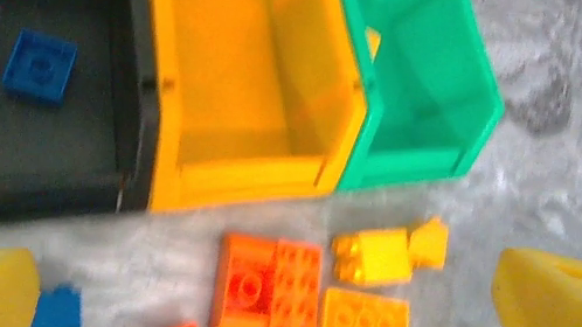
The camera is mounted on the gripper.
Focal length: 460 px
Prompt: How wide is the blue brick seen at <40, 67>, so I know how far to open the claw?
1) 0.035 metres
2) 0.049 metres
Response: 1)

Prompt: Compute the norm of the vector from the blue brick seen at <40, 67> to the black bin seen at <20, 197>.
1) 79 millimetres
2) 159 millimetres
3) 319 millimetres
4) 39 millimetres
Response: 1)

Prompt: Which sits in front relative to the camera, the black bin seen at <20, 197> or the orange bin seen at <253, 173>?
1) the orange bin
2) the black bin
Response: 2)

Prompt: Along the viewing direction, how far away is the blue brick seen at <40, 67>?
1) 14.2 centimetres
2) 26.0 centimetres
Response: 2)

